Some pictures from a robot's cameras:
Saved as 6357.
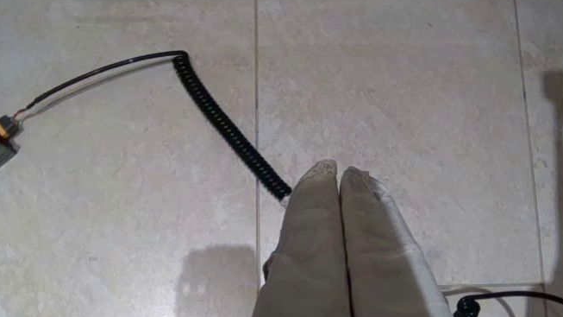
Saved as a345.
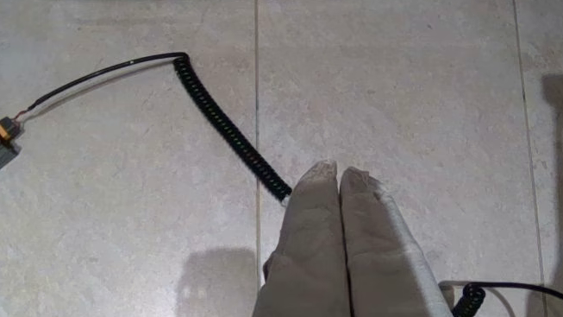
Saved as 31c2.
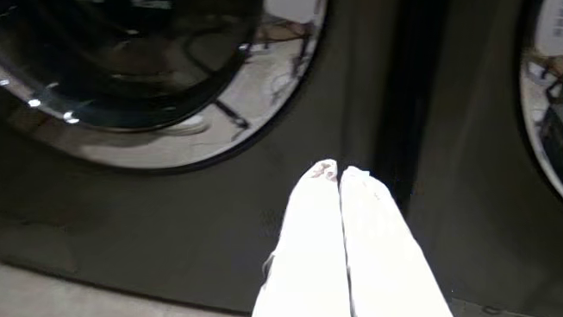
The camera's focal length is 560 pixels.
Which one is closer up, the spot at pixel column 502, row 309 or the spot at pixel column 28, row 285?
the spot at pixel column 502, row 309
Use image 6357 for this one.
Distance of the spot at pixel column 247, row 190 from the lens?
roughly 672 millimetres
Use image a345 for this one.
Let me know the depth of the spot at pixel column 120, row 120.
roughly 697 millimetres
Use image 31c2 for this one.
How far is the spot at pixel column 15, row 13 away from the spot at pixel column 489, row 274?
roughly 676 millimetres
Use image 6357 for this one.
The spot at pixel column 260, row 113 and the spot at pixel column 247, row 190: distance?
roughly 96 millimetres
